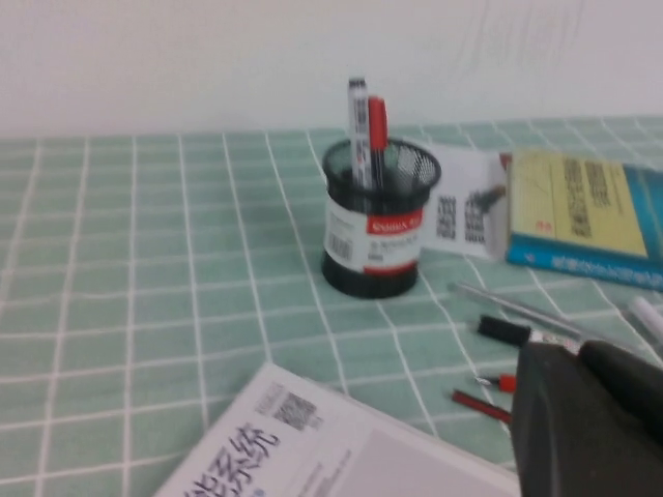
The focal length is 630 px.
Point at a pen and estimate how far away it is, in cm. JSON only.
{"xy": [376, 104], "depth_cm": 47.8}
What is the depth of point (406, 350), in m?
0.472
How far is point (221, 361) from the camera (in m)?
0.452
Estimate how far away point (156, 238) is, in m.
0.573
